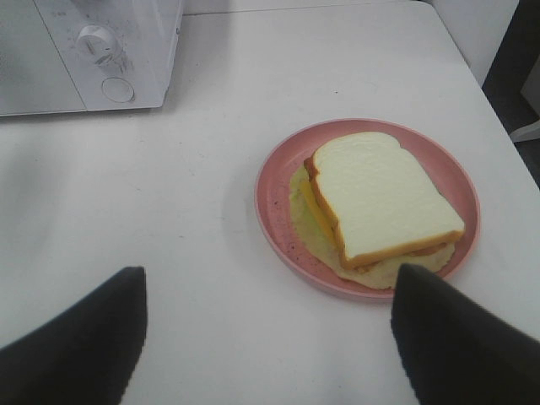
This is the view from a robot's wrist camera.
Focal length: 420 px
What forward advance puts the fingertips level with the sandwich at column 380, row 198? Answer: ~9.5 inches
Check whether the round pink plate at column 274, row 198 sits less than 22 inches away from the jaw tips. (yes/no) Answer: yes
Relative to my gripper, is the sandwich at column 380, row 198 on the left or the right? Answer: right
